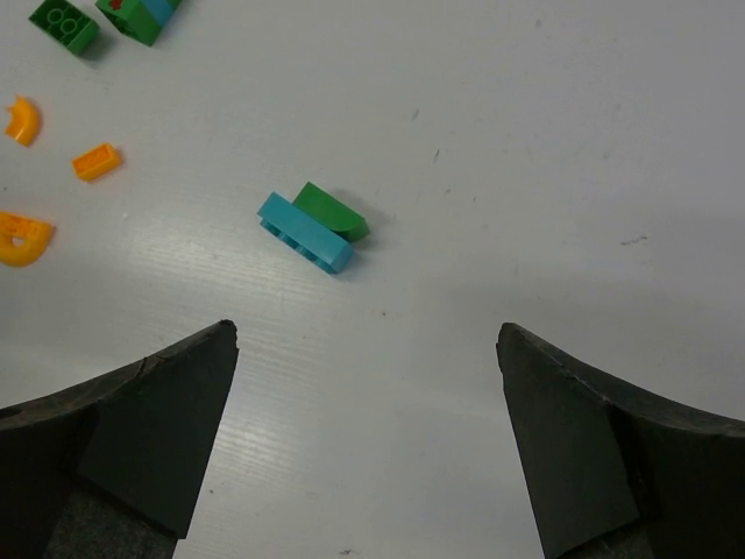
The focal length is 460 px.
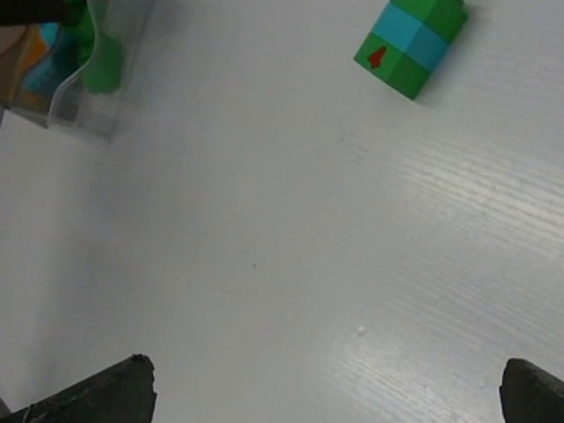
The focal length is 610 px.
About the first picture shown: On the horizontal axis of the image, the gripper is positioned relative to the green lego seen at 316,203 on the right.
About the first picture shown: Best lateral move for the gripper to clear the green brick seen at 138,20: right.
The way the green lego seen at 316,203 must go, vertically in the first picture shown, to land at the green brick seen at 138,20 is up.
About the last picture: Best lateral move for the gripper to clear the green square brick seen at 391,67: left.
